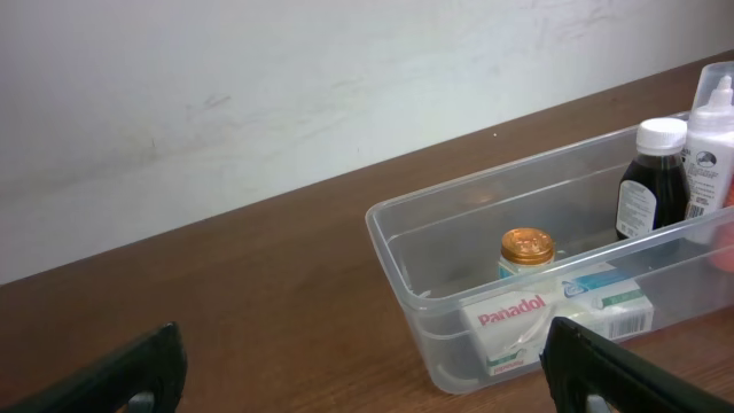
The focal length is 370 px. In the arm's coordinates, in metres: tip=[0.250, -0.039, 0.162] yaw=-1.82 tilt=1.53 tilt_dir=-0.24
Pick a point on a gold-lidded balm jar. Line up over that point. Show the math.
Gold-lidded balm jar: at (529, 248)
Where the gripper would land: below the image
Gap right in the image ~ 0.105 m
Gap up in the image ~ 0.172 m
Image right, in the arm's axes = (cos(yaw), sin(yaw)) = (cos(-1.82), sin(-1.82)) = (-0.247, -0.969)
Image up, in the arm's axes = (-sin(yaw), cos(yaw)) = (0.969, -0.247)
Move = gap right * image right + gap up * image up = 0.105 * (-0.247, -0.969) + 0.172 * (0.969, -0.247) = (0.141, -0.144) m
Goal = tip + move = (0.250, -0.039) + (0.141, -0.144) = (0.391, -0.183) m
Length of the move = sqrt(0.141**2 + (-0.144)**2) = 0.202 m
Lined up already (within 0.02 m)? 0.202 >= 0.02, so no
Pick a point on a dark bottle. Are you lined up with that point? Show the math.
Dark bottle: at (654, 194)
Where the gripper would land: below the image
Gap right in the image ~ 0.212 m
Gap up in the image ~ 0.194 m
Image right, in the arm's axes = (cos(yaw), sin(yaw)) = (cos(-1.82), sin(-1.82)) = (-0.247, -0.969)
Image up, in the arm's axes = (-sin(yaw), cos(yaw)) = (0.969, -0.247)
Move = gap right * image right + gap up * image up = 0.212 * (-0.247, -0.969) + 0.194 * (0.969, -0.247) = (0.136, -0.253) m
Goal = tip + move = (0.250, -0.039) + (0.136, -0.253) = (0.386, -0.292) m
Length of the move = sqrt(0.136**2 + (-0.253)**2) = 0.287 m
Lined up (within 0.02 m)? 0.287 >= 0.02, so no
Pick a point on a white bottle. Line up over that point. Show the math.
White bottle: at (709, 138)
Where the gripper would land: below the image
Gap right in the image ~ 0.250 m
Gap up in the image ~ 0.201 m
Image right, in the arm's axes = (cos(yaw), sin(yaw)) = (cos(-1.82), sin(-1.82)) = (-0.247, -0.969)
Image up, in the arm's axes = (-sin(yaw), cos(yaw)) = (0.969, -0.247)
Move = gap right * image right + gap up * image up = 0.250 * (-0.247, -0.969) + 0.201 * (0.969, -0.247) = (0.133, -0.292) m
Goal = tip + move = (0.250, -0.039) + (0.133, -0.292) = (0.383, -0.331) m
Length of the move = sqrt(0.133**2 + (-0.292)**2) = 0.321 m
Lined up already (within 0.02 m)? 0.321 >= 0.02, so no
